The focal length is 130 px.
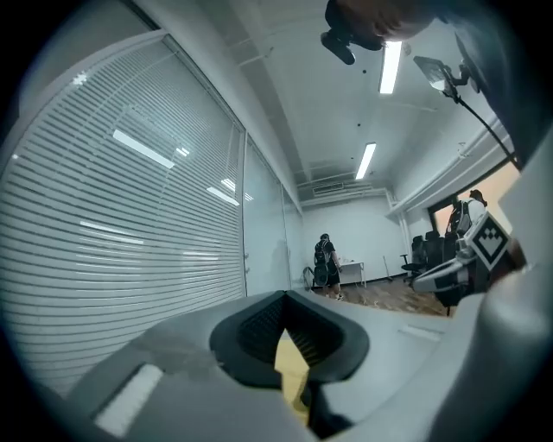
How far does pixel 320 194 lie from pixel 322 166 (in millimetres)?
950

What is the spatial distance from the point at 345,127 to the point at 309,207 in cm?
243.0

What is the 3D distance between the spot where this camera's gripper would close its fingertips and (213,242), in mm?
663

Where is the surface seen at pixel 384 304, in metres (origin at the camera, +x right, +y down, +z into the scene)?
(1.714, 1.348, 1.552)

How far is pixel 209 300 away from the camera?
1.772ft

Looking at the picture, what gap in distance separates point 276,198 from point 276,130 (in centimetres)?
153.8

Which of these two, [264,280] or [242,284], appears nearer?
[242,284]

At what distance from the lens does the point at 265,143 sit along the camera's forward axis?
1761 millimetres

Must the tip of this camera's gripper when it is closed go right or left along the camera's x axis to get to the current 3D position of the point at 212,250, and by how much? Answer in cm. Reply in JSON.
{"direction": "left", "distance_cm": 36.0}

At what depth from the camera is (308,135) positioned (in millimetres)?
2329

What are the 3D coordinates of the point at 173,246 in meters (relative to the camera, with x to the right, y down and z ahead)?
(-0.424, 0.101, 0.439)

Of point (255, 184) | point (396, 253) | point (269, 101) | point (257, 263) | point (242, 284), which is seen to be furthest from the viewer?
point (396, 253)

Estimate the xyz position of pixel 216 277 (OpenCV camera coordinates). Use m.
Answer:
(-0.330, 0.301, 0.627)

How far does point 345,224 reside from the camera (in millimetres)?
3600

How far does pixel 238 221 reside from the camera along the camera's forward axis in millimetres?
917

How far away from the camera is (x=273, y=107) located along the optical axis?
71.62 inches

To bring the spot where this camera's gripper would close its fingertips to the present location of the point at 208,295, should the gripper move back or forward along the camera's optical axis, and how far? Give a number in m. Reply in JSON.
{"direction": "forward", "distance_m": 0.436}

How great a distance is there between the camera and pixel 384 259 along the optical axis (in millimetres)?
3047

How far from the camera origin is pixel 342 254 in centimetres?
343.9

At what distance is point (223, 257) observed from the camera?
712 millimetres

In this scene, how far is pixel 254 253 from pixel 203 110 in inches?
45.27

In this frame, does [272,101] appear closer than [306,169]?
Yes

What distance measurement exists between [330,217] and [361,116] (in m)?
2.700

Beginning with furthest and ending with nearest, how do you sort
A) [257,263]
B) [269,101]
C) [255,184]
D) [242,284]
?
[269,101]
[255,184]
[257,263]
[242,284]

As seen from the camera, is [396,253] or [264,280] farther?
[396,253]

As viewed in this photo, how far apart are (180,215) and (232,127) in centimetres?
100.0

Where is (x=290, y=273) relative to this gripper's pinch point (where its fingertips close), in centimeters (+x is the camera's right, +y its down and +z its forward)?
(18.0, 73.0, 177.3)
